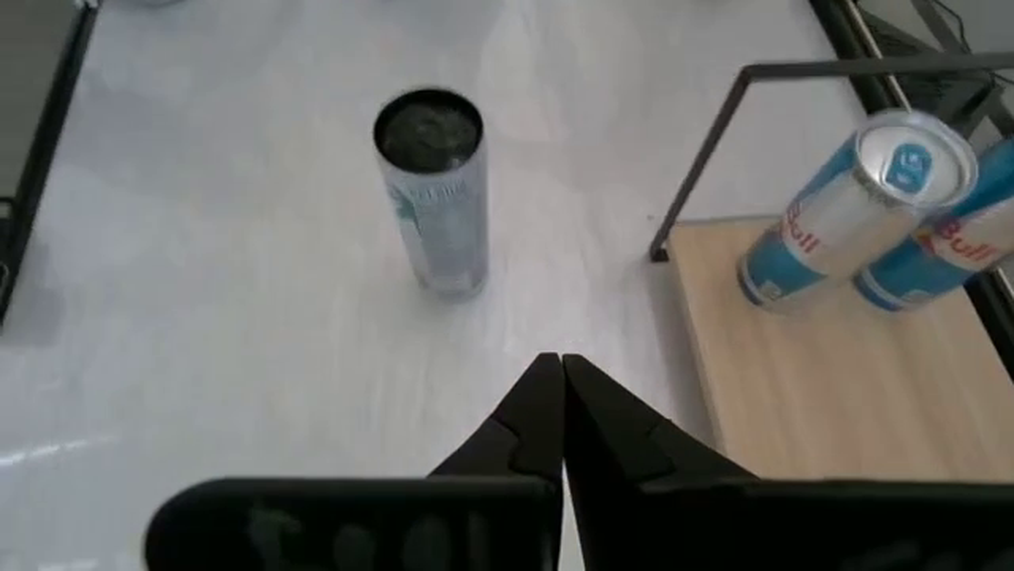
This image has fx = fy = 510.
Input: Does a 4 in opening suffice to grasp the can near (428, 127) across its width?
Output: Yes.
